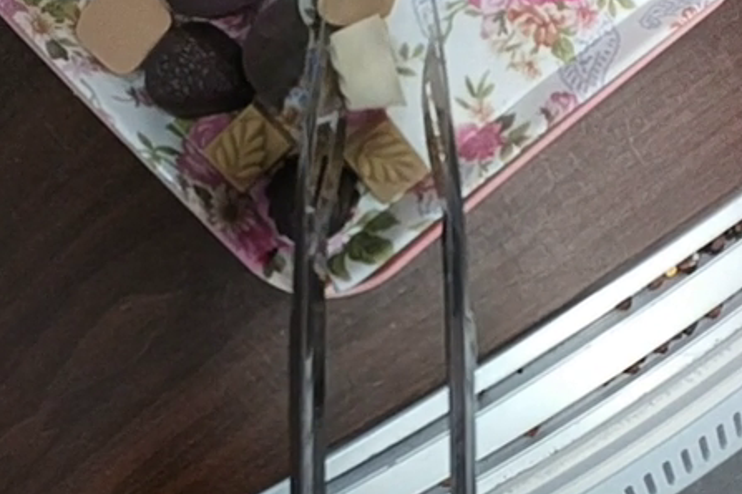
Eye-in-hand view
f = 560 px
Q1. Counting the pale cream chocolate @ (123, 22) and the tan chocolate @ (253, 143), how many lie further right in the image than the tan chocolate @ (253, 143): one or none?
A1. none

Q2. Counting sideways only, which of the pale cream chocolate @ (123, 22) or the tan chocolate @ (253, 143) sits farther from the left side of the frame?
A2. the tan chocolate

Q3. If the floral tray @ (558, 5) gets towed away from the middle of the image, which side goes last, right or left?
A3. left

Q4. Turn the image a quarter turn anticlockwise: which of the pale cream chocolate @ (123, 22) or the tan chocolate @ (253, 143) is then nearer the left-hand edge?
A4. the pale cream chocolate

